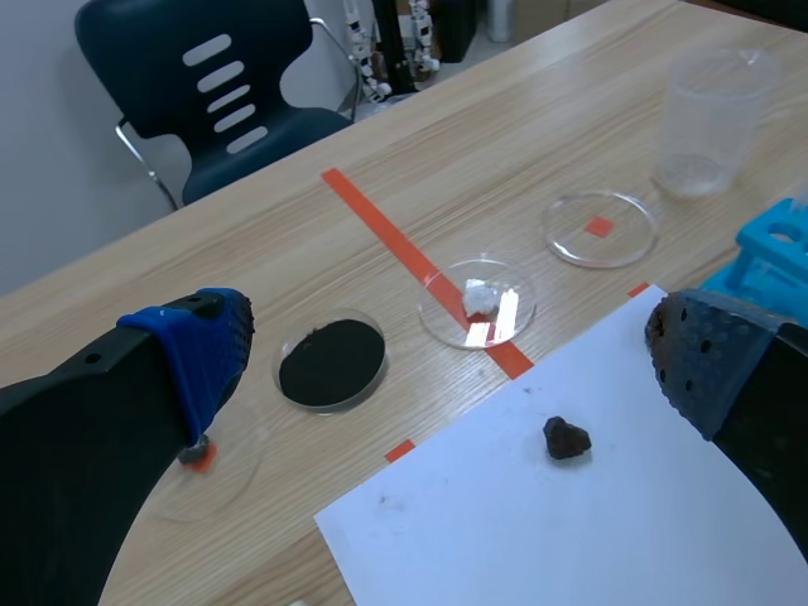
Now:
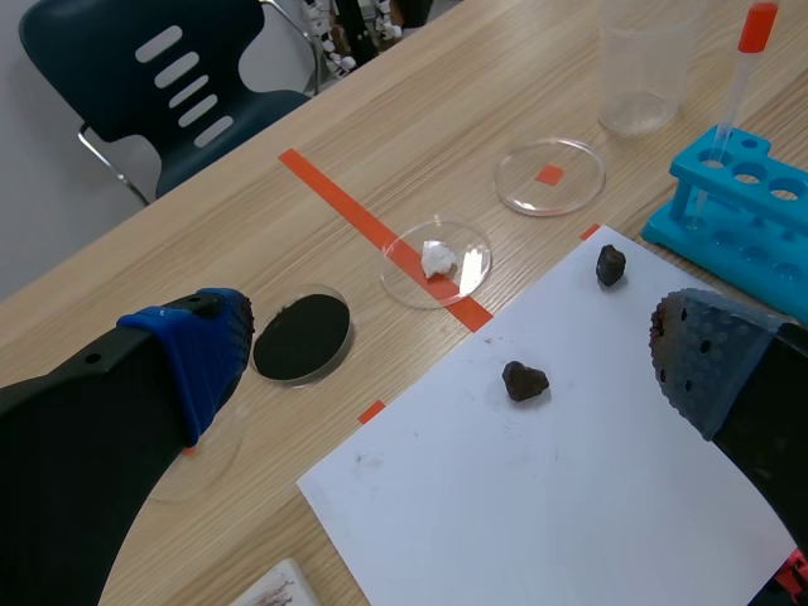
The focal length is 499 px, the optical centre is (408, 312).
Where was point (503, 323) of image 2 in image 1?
[543, 373]
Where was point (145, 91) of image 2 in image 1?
[187, 93]
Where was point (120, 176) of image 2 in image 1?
[151, 172]
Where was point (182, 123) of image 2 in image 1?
[217, 128]
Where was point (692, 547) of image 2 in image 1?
out of view
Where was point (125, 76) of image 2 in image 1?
[169, 77]
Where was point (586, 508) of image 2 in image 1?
[625, 584]
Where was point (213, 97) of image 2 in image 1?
[251, 107]
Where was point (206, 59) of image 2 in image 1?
[250, 70]
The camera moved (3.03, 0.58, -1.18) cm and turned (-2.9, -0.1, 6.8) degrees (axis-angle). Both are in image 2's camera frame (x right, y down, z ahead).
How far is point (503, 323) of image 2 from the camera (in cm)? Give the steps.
In image 1: (543, 373)
Lens distortion: small
With the camera's turn undone = (543, 373) rotated by (2.9, 0.1, -6.8) degrees = (548, 331)
Shift in x = 548 - 503 = 45 px
Pixels from centre = 548 - 408 = 140 px
Depth = (focal length * move right - pixels from centre * move ahead) / shift = (499 * 3.03 - 140 * (-1.18)) / 45 = (1511.97 - (-165.2)) / 45 = 1677.17 / 45 = 37.3 cm
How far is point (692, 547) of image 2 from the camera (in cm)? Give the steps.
In image 1: out of view, so can't triangulate
Estimated depth ~ 25.9 cm
